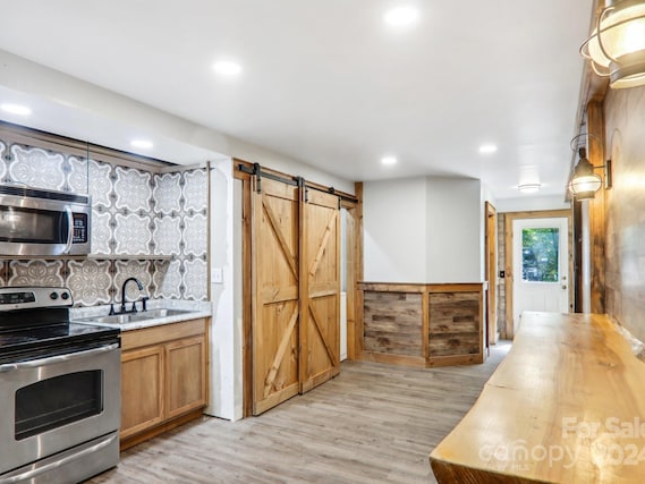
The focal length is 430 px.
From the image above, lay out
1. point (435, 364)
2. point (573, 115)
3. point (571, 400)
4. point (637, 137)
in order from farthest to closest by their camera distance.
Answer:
point (435, 364)
point (573, 115)
point (637, 137)
point (571, 400)

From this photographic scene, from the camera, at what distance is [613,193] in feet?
7.36

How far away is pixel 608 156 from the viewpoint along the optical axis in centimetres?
245

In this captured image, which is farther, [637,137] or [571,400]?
[637,137]

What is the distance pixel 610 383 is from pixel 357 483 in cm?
190

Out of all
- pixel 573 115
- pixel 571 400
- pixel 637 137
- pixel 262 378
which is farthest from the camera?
pixel 262 378

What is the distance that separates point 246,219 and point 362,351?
2925mm

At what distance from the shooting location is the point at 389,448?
10.3 feet

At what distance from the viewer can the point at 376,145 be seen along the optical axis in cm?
400

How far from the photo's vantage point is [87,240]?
3.12 m

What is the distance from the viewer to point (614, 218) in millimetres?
2199

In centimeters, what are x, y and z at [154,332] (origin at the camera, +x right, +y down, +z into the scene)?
(-128, 69, 324)

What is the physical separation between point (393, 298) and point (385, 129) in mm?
2781

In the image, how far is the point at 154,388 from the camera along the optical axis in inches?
128

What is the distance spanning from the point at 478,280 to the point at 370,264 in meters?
1.43

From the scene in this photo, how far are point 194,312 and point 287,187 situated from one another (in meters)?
1.51

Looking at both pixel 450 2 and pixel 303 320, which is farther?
pixel 303 320

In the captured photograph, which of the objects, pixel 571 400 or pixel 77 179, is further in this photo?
pixel 77 179

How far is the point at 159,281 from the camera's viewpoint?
157 inches

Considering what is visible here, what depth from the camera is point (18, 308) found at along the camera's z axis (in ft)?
9.36

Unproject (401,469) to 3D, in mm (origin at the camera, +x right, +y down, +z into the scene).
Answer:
(520, 1496, 2811)

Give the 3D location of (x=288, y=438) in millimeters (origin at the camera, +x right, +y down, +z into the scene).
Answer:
(-266, 1523, 3311)

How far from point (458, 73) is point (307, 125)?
129 centimetres
